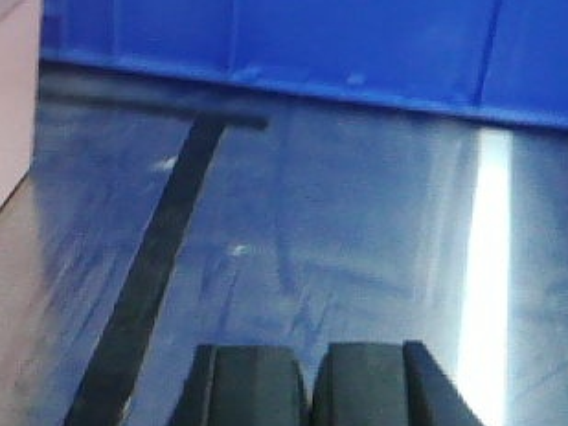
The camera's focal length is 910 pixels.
From where this photo was taken, how far away is the surface at [311, 65]? (in m) Tell me briefly. -> It's 0.494 metres away.
From where this photo was taken, how far away is the surface at [329, 254]? (in m) Tell me briefly. -> It's 0.361 metres away.
From where this photo was taken, how far away is the surface at [499, 291]? (in m) Tell me briefly. -> It's 0.353 metres away.
From where this photo was taken, how far away is the surface at [552, 303]? (in m) Tell me briefly. -> It's 0.351 metres away.
From where this photo was taken, how far away is the surface at [427, 362]? (in m) Tell me briefly. -> It's 0.104 metres away.
From where this photo was taken, how far away is the surface at [390, 68]? (in m) Tell me briefly. -> It's 0.489 metres away.
From where this photo was taken, how far away is the surface at [372, 250]? (in m) Tell me briefly. -> It's roughly 0.367 metres from the lens.
If I drew a straight line from the surface at [499, 291] to the surface at [329, 254], how long would it be? (in m) Tell me briefly. -> Looks like 0.067 metres.
